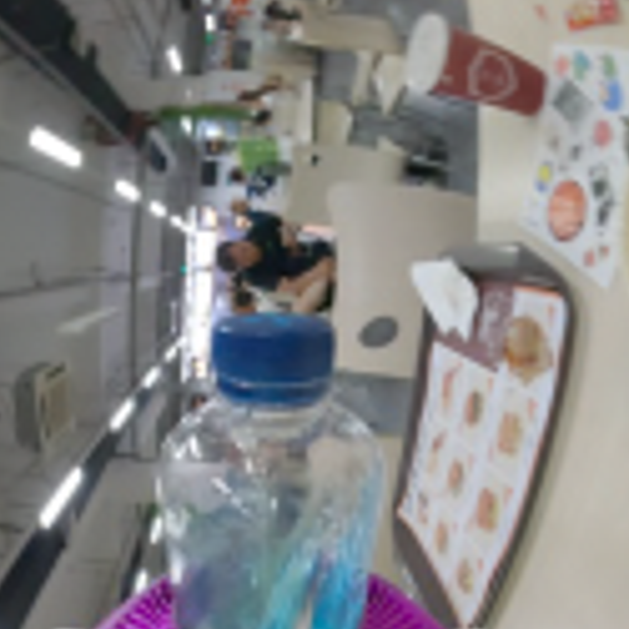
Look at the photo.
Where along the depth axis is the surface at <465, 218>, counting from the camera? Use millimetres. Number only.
745
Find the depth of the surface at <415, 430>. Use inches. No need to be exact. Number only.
24
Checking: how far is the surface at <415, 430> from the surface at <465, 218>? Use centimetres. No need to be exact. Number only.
39
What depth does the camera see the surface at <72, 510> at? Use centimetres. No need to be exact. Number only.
404
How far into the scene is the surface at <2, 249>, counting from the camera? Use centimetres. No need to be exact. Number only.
363
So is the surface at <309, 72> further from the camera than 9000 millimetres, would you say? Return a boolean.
false
